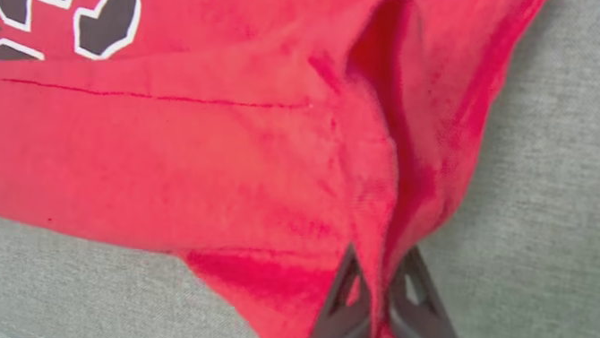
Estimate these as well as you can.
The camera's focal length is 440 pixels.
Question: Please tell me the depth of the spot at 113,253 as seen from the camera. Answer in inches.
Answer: 7.3

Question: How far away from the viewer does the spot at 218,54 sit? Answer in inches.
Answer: 6.1

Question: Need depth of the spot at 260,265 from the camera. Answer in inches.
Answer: 5.8

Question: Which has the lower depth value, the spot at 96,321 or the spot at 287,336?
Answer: spot at 287,336

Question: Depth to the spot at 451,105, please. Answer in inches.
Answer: 4.6

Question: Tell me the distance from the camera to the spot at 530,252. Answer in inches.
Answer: 4.5

